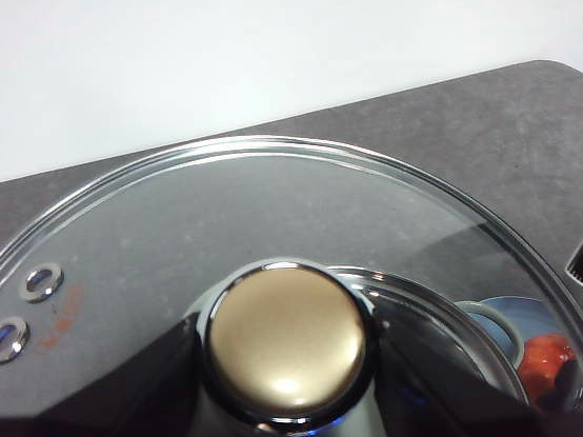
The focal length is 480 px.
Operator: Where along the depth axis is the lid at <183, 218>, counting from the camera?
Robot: Looks like 597 millimeters.
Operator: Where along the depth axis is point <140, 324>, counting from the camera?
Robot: Looks like 549 millimeters.
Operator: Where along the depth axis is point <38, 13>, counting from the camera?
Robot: Looks like 600 millimeters.
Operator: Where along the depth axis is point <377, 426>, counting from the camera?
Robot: Looks like 122 millimeters.
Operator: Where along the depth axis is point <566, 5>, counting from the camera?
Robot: Looks like 1021 millimeters.
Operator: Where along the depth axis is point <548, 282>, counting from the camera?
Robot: Looks like 182 millimeters.
